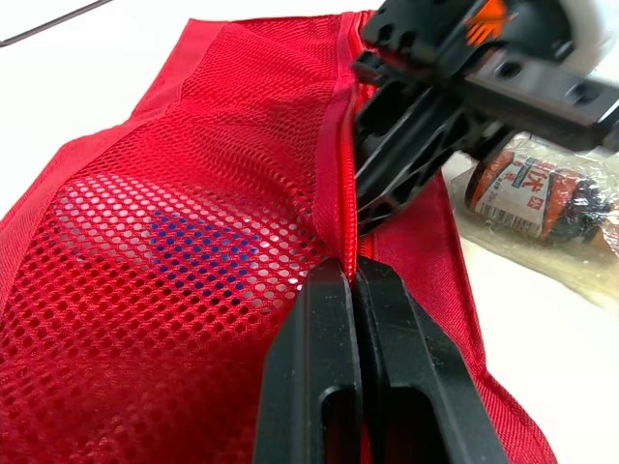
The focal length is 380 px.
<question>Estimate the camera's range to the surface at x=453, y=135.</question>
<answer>About 13 cm.</answer>
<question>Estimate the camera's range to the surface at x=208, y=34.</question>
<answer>About 27 cm.</answer>
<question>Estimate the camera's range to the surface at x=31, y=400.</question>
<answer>About 10 cm.</answer>
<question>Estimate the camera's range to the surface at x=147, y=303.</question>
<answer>About 11 cm.</answer>
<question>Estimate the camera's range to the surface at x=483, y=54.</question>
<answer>About 11 cm.</answer>
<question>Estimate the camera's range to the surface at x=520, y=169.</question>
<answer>About 16 cm.</answer>
